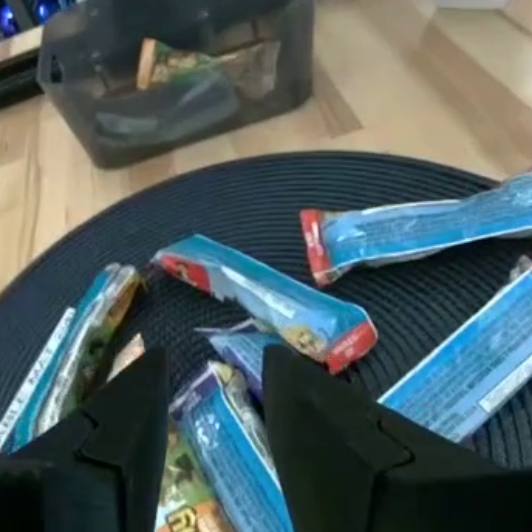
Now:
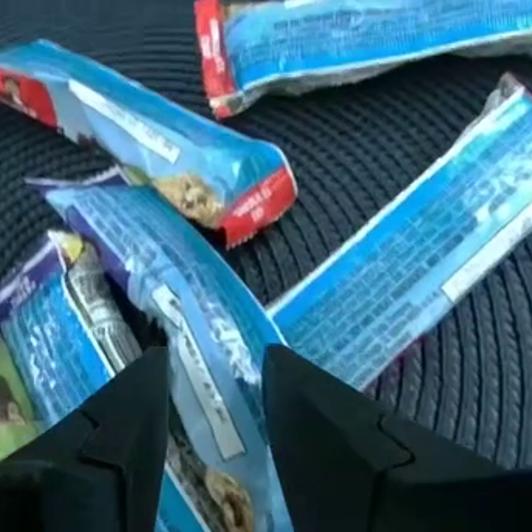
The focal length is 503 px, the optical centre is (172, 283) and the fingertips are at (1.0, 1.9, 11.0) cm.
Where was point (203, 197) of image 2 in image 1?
[312, 341]
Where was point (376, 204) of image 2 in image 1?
[437, 344]
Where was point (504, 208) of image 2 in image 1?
[521, 349]
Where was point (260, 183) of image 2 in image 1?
[350, 331]
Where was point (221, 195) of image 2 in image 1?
[324, 340]
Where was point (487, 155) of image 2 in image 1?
[507, 313]
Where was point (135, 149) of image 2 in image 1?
[265, 309]
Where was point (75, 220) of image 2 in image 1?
[228, 355]
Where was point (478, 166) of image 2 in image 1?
[500, 320]
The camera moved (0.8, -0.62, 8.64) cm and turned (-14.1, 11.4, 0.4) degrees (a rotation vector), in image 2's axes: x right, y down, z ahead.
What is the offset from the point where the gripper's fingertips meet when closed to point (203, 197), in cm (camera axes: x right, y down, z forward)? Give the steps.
In image 1: (312, 341)
Lens distortion: small
Corrected for the turn = (312, 341) rotated by (14.1, -11.4, -0.4) degrees = (208, 216)
Parallax in y = 216 − 197 = 19 px
Pixels from centre = 216 − 283 = -67 px
Depth = (focal length × move down − pixels from centre × move ahead) / parallax = (503 × (-0.62) − (-67) × 8.64) / 19 = (-311.86 − (-578.88)) / 19 = 267.02 / 19 = 14.1 cm
Right of the camera = (x − centre x) × depth / focal length = (203 − 172) × 14.1 / 503 = 0.9 cm
Down from the camera = (y − centre y) × depth / focal length = (197 − 283) × 14.1 / 503 = -2.4 cm
From the fingertips = (right, down, depth) − fingertips = (0.9, -2.4, 14.1) − (1.0, 1.9, 11.0) = (-0.1, -4.3, 3.1) cm
Between the fingers? no
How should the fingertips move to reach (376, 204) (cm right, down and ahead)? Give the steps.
In image 1: (437, 344)
Lens distortion: small
Corrected for the turn = (437, 344) rotated by (14.1, -11.4, -0.4) degrees = (320, 218)
Parallax in x = 320 − 376 = -56 px
Pixels from centre = 320 − 172 = 148 px
Depth = (focal length × move right − pixels from centre × move ahead) / parallax = (503 × 0.8 − 148 × 8.64) / (-56) = (402.4 − 1278.72) / (-56) = -876.32 / (-56) = 15.6 cm
Right of the camera = (x − centre x) × depth / focal length = (376 − 172) × 15.6 / 503 = 6.3 cm
Down from the camera = (y − centre y) × depth / focal length = (204 − 283) × 15.6 / 503 = -2.5 cm
From the fingertips = (right, down, depth) − fingertips = (6.3, -2.5, 15.6) − (1.0, 1.9, 11.0) = (5.3, -4.4, 4.6) cm
Between the fingers? no
